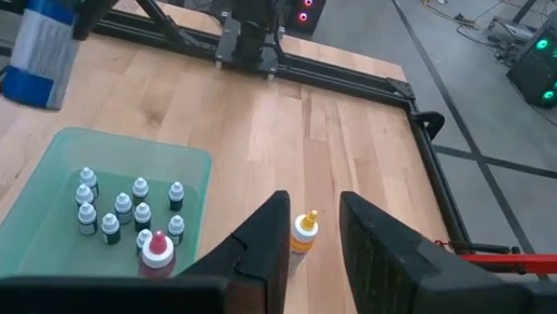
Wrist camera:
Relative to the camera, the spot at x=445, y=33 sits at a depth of 4.006 m.
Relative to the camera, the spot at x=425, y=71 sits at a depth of 3.157 m.
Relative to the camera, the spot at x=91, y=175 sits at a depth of 0.411 m.
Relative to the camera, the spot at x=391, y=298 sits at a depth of 0.067 m.
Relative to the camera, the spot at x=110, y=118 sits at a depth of 0.538 m.
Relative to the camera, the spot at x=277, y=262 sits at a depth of 0.077 m.
